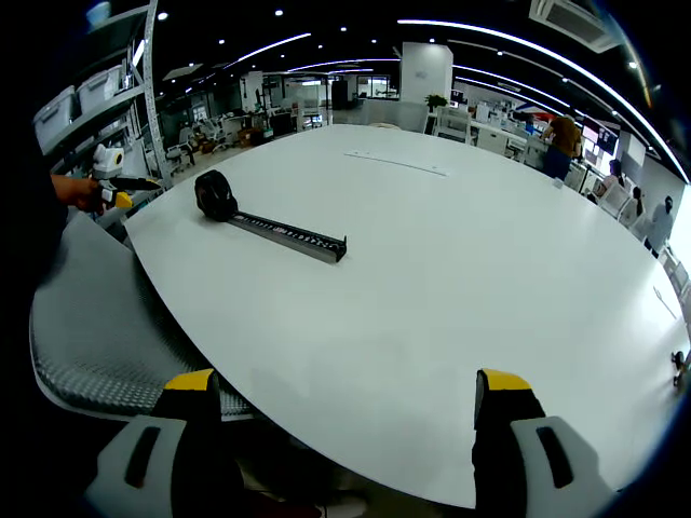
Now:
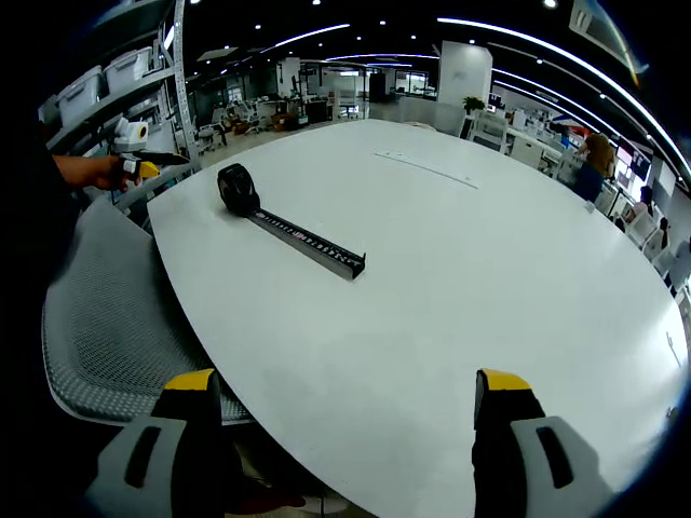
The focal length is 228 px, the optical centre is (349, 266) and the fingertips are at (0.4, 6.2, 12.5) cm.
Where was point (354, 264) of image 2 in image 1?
[337, 248]
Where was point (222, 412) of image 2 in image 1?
[222, 407]
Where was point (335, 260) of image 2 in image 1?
[317, 247]
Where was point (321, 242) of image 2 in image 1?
[301, 233]
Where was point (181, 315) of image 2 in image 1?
[171, 320]
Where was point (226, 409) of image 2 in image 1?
[226, 403]
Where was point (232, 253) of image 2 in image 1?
[215, 254]
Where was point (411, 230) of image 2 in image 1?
[387, 215]
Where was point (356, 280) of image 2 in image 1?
[340, 263]
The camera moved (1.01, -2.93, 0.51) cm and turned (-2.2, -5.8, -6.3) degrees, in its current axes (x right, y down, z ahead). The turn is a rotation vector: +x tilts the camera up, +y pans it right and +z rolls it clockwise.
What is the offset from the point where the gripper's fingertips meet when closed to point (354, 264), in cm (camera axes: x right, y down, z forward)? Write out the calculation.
Same point in image 1: (337, 248)
Lens distortion: small
Corrected for the turn = (337, 248) rotated by (2.2, 5.8, 6.3) degrees = (363, 239)
Shift in y = 239 - 264 = -25 px
Pixels from centre = 239 - 266 = -27 px
Depth = (focal length × move down - pixels from centre × move ahead) / shift = (228 × (-2.93) - (-27) × 0.51) / (-25) = (-668.04 - (-13.77)) / (-25) = -654.27 / (-25) = 26.2 cm
Right of the camera = (x - centre x) × depth / focal length = (354 - 349) × 26.2 / 228 = 0.6 cm
Down from the camera = (y - centre y) × depth / focal length = (264 - 266) × 26.2 / 228 = -0.2 cm
From the fingertips = (right, down, depth) - fingertips = (0.6, -0.2, 26.2) - (0.4, 6.2, 12.5) = (0.2, -6.4, 13.7) cm
Would closing now pinch that exact spot? no
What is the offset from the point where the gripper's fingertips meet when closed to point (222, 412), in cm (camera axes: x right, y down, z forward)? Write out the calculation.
Same point in image 1: (222, 407)
Lens distortion: too large to triangulate
Depth ≈ 14.5 cm
Right of the camera ≈ -11.0 cm
Down from the camera ≈ 12.8 cm
From the fingertips = (right, down, depth) - fingertips = (-11.0, 12.8, 14.5) - (0.4, 6.2, 12.5) = (-11.4, 6.6, 2.0) cm
Would closing now pinch that exact spot? no
